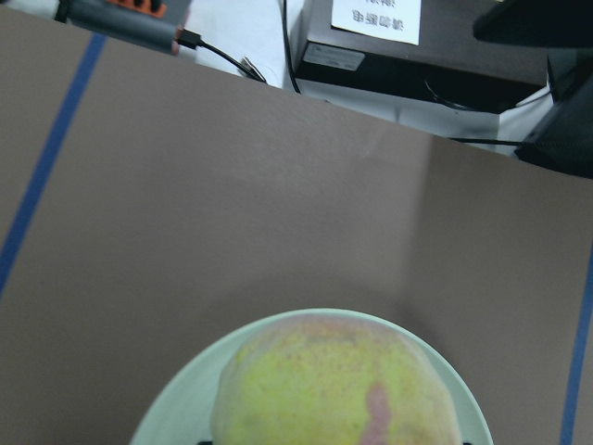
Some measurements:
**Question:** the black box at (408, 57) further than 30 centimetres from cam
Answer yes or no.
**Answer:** Yes.

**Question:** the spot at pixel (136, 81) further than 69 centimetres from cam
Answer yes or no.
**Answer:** No.

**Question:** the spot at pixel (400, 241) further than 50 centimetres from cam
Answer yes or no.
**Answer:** No.

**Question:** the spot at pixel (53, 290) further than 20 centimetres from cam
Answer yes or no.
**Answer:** Yes.

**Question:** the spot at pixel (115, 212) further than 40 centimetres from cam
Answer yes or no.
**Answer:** No.

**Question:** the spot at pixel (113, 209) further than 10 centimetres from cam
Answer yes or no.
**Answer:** Yes.

